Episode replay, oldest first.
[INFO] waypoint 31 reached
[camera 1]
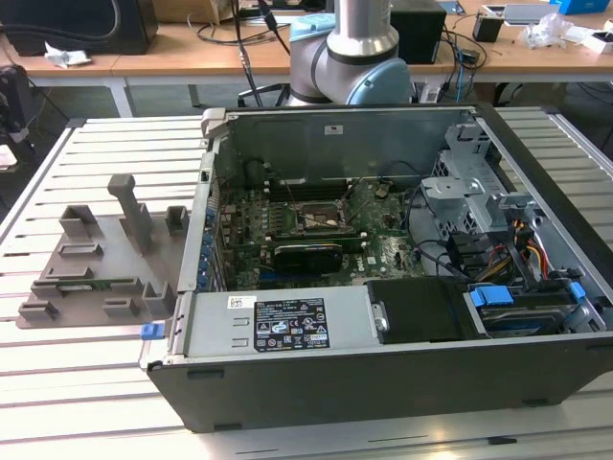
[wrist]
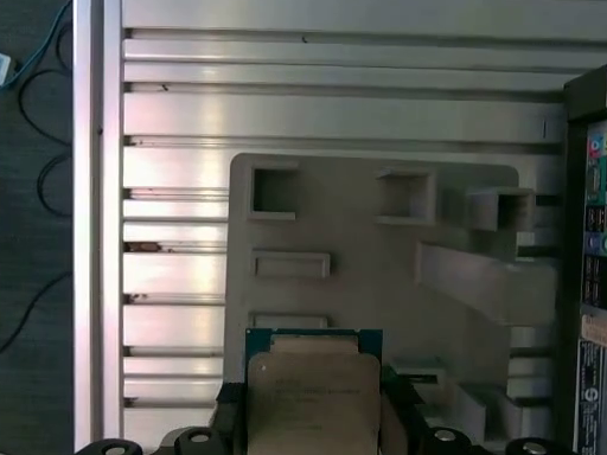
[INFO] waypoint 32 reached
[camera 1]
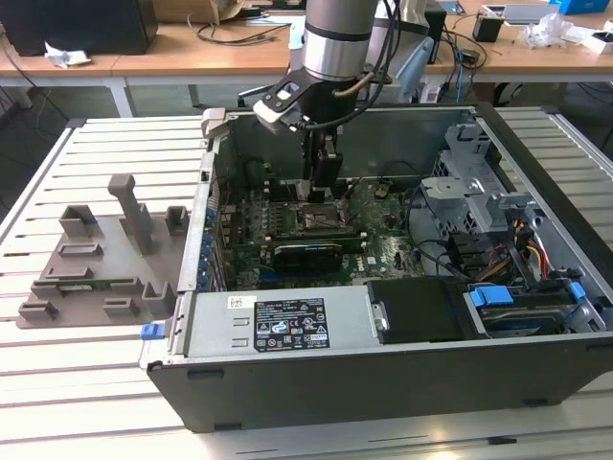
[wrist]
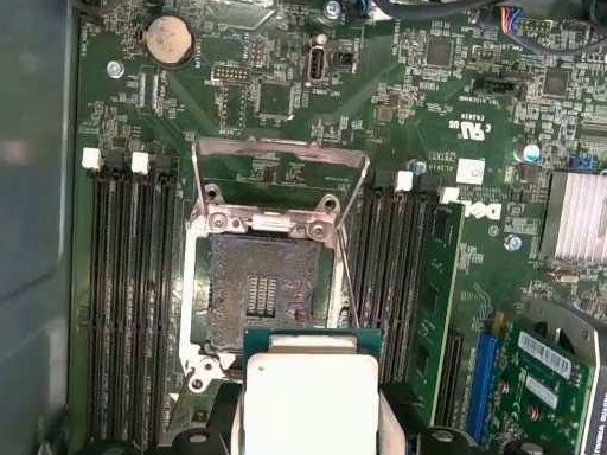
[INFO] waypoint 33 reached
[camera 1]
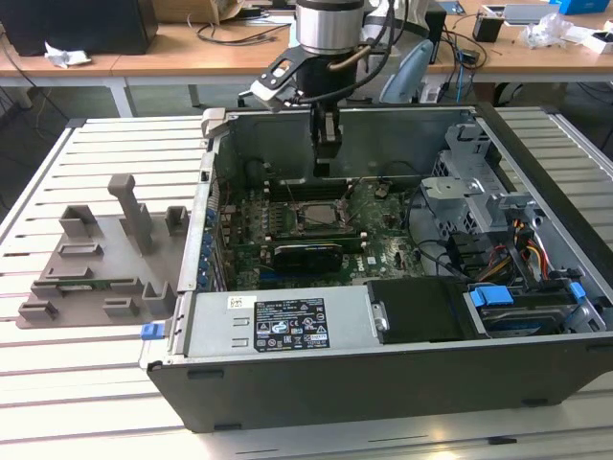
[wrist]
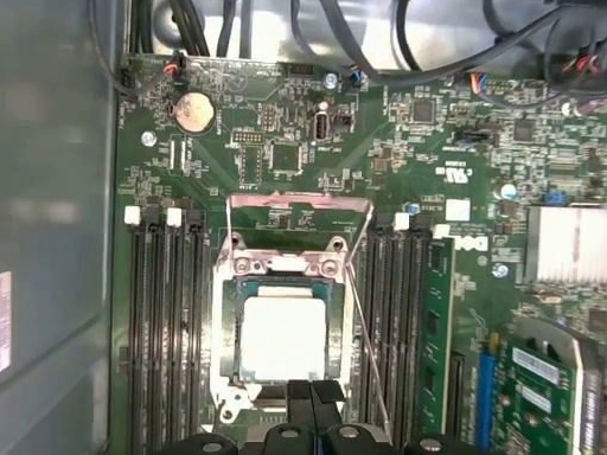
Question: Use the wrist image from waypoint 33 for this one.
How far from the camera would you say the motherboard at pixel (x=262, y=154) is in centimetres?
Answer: 25.3

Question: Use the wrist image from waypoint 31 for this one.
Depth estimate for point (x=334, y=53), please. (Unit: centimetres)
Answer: 35.1

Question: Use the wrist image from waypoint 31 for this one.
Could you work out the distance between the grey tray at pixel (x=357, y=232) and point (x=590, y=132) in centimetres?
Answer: 18.3

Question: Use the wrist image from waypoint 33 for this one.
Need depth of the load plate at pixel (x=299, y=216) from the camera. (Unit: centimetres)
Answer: 25.7

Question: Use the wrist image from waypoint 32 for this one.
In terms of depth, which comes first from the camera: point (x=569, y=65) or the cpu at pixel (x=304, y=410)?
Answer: cpu at pixel (x=304, y=410)

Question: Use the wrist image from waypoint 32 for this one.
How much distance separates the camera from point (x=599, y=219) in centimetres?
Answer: 23.0

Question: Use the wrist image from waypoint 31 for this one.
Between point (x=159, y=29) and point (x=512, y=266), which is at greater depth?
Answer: point (x=159, y=29)

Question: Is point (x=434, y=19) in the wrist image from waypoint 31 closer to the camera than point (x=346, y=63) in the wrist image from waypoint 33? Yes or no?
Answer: No.

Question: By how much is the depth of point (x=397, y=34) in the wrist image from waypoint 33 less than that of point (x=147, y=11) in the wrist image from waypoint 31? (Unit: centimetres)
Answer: 7.6

